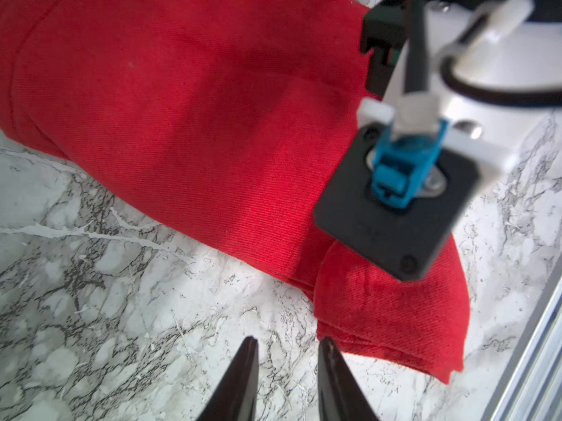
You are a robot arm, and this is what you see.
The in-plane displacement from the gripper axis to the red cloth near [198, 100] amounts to 6.3 cm to the left and 8.0 cm up.
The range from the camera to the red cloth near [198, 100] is 17.2 cm.
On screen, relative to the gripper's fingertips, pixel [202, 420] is lower.
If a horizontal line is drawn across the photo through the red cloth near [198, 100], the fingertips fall below it.
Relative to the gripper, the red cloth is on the left.
